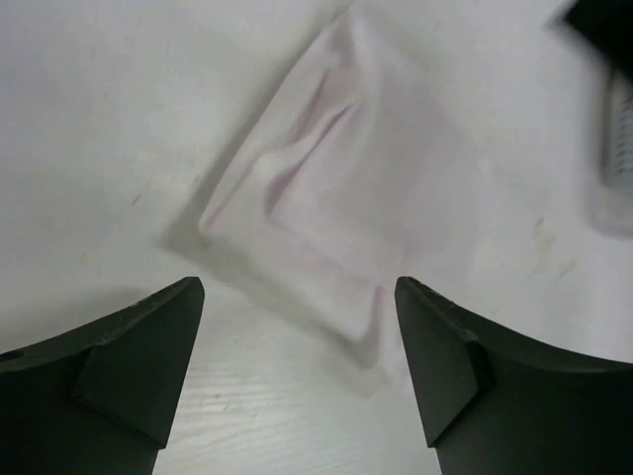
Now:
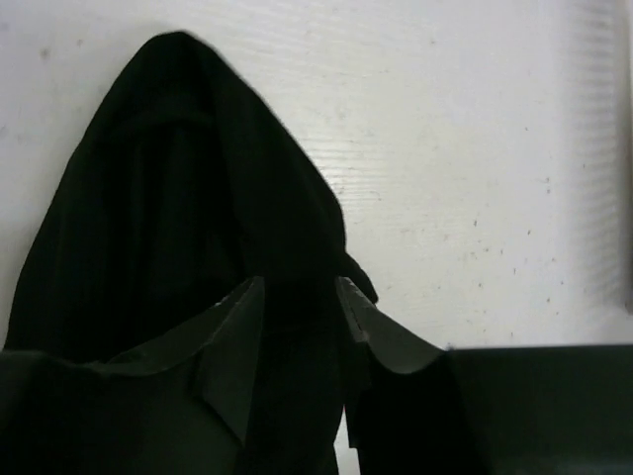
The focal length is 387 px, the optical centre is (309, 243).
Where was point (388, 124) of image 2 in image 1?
out of view
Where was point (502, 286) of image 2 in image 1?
[548, 110]
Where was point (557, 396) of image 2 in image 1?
on the gripper
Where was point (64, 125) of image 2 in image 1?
out of view
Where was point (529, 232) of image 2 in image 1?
[562, 86]
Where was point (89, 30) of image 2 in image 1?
out of view
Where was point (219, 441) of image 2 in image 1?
on the gripper
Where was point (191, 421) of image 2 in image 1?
on the gripper
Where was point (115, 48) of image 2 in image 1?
out of view
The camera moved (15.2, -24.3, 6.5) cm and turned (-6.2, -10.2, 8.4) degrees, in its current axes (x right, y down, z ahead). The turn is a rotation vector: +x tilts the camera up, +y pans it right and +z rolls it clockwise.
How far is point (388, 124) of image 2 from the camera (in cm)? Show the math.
In image 1: out of view, so can't triangulate
Depth: about 21.4 cm
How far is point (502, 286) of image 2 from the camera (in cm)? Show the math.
In image 1: (548, 110)
Lens distortion: small
Without the rotation = (548, 110) rotated by (6.2, 10.2, -8.4) degrees = (642, -9)
Parallax in y = -9 - 286 = -295 px
Pixels from centre = -9 - 243 = -252 px
Depth = (focal length * move down - pixels from centre * move ahead) / parallax = (387 * (-24.3) - (-252) * 6.5) / (-295) = (-9404.1 - (-1638)) / (-295) = -7766.1 / (-295) = 26.3 cm
